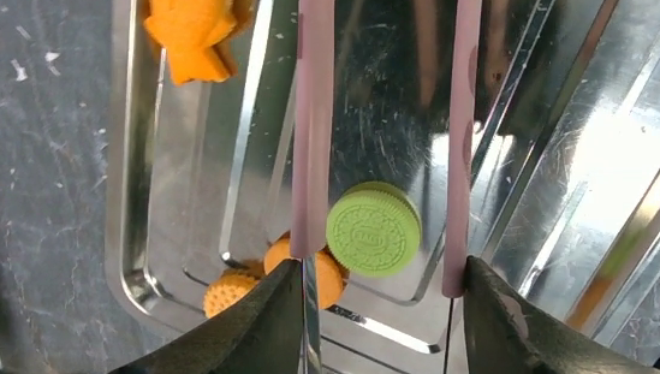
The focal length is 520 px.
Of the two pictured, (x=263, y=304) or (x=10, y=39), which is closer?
(x=263, y=304)

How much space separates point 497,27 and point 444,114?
1.60 inches

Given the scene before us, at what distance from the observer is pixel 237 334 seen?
0.092m

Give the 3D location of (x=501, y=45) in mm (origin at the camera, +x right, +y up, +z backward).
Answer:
(67, 55, -196)

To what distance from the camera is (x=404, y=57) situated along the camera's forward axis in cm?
21.2

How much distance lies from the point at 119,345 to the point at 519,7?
32.1 cm

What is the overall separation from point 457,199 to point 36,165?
26.7 cm

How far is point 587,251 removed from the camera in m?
0.215

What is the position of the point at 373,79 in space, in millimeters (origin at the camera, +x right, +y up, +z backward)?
(19, 45, -221)

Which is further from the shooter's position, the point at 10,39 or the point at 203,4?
the point at 10,39

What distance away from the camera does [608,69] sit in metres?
0.185

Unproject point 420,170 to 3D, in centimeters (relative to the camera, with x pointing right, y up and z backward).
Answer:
(4.1, 0.7, -22.9)

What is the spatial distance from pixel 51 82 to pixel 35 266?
0.439ft

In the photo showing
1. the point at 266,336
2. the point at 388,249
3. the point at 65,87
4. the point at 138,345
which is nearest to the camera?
the point at 266,336

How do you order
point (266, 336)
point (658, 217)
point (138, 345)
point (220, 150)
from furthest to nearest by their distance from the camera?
point (138, 345) → point (220, 150) → point (658, 217) → point (266, 336)

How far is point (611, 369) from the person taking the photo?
6.9 centimetres

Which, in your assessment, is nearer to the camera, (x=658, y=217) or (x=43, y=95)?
(x=658, y=217)

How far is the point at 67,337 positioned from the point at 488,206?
30.7 centimetres

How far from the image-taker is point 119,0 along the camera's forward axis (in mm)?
239

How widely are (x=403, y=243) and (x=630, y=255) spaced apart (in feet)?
0.321

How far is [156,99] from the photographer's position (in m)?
0.265

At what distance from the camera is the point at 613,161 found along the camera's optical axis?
196 mm

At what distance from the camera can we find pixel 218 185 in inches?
10.78
